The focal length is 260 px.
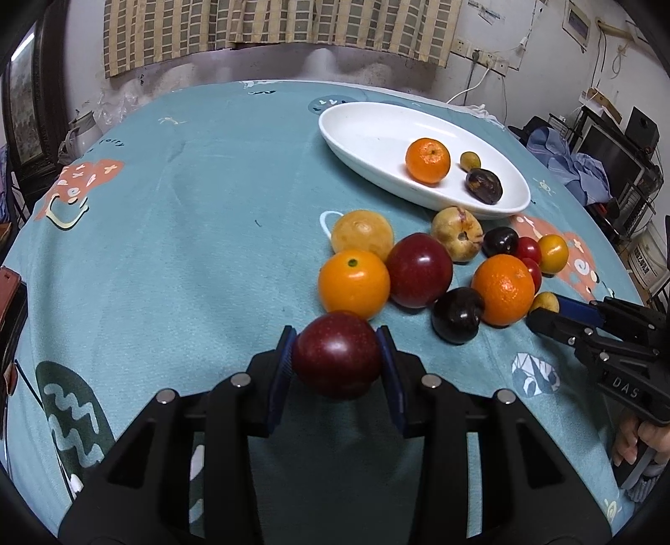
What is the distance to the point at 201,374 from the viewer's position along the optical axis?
0.105 m

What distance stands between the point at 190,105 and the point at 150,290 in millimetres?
399

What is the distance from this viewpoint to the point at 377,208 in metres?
0.203

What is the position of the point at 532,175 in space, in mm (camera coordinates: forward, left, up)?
(321, -336, 152)

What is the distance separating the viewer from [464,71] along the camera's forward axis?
81.1 cm

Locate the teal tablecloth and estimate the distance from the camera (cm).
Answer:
(189, 235), 15.8 cm

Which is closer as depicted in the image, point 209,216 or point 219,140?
point 209,216

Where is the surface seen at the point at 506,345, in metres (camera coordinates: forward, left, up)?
(0.131, -0.110, -0.051)

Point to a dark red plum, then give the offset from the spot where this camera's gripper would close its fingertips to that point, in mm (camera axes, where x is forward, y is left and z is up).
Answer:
(336,354), offset (-40, -1, 2)

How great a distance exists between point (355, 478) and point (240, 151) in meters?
0.283

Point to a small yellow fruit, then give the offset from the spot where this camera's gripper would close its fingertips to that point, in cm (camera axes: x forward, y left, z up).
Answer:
(545,302), offset (0.8, -15.2, 0.8)

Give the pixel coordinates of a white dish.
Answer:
[377, 130]

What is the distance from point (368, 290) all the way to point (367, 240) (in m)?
0.036

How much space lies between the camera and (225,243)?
0.159 m

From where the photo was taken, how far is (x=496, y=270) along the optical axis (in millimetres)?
132

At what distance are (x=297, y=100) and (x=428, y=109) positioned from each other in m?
0.291

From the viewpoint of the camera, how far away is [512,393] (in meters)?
0.062

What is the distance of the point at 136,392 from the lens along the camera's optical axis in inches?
3.54

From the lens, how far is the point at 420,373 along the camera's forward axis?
0.083 m

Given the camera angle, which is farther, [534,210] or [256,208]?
[534,210]

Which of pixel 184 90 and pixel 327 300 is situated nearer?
pixel 327 300
